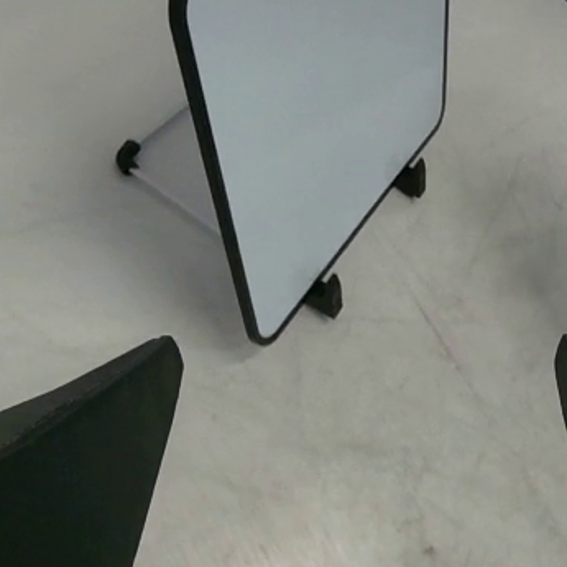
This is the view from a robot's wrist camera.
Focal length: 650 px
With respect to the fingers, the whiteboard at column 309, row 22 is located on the left.
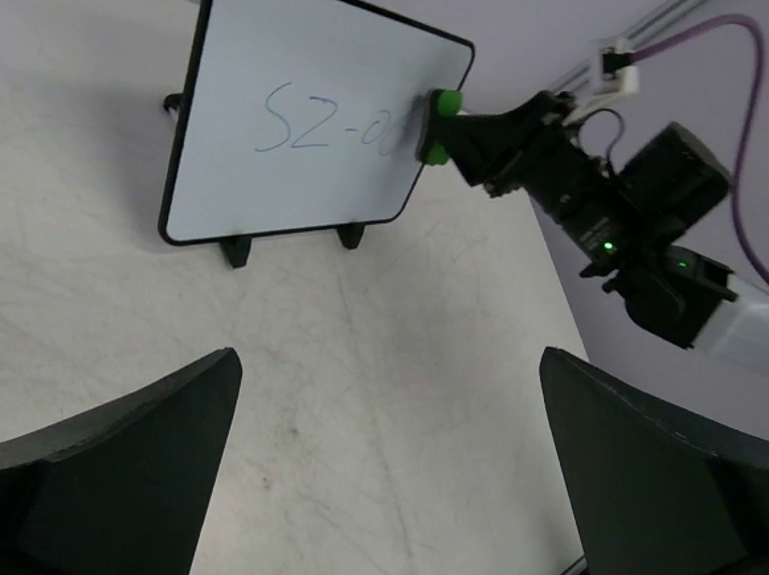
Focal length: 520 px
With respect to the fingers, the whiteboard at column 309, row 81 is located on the left.
